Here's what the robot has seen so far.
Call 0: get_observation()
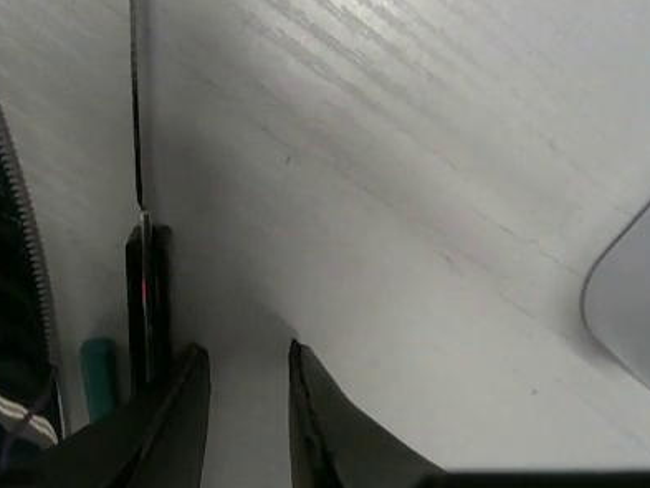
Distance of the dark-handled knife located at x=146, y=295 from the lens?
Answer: About 13.7 centimeters
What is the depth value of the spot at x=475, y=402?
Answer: About 16.7 centimeters
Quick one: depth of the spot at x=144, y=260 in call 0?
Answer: About 13.5 centimeters
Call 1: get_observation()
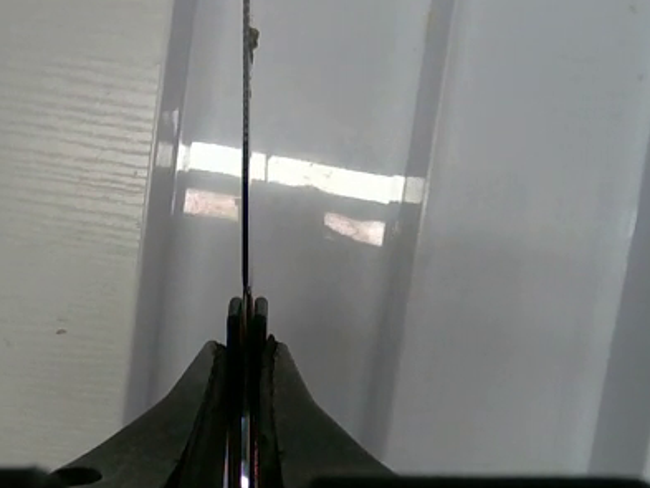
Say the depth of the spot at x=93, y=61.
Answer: About 21.5 centimeters
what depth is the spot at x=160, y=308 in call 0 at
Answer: About 13.9 centimeters
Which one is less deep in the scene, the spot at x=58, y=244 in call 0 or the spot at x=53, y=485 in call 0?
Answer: The spot at x=53, y=485 in call 0
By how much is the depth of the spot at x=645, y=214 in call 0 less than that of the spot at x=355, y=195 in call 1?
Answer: 6.7 centimeters
